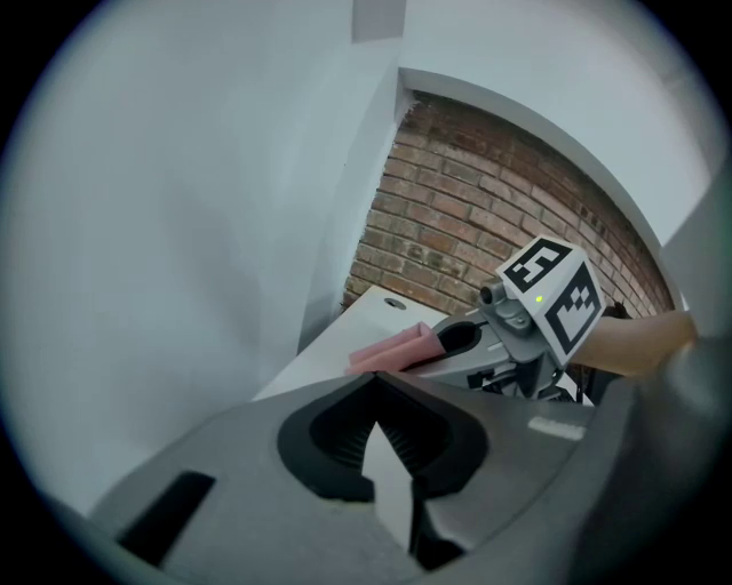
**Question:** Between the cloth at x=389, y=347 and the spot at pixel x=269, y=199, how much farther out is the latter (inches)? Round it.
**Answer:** 3 inches

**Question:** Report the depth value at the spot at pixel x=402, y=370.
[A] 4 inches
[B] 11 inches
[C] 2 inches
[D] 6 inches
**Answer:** D

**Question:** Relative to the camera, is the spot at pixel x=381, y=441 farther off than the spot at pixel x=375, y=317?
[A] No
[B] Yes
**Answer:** A

